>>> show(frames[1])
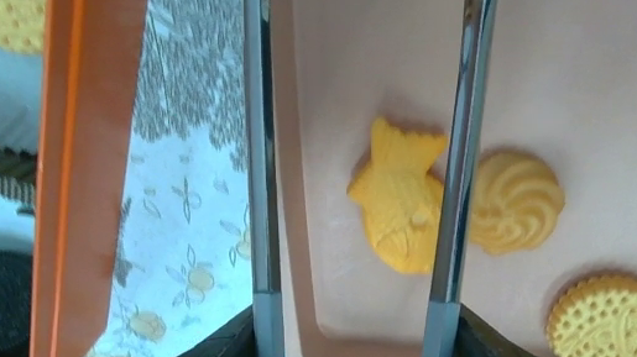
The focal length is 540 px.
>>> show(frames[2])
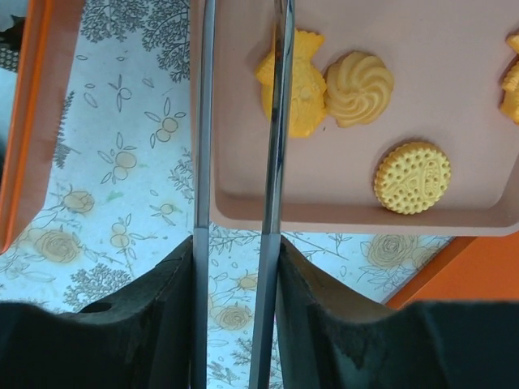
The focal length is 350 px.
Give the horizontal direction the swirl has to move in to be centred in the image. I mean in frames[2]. Left
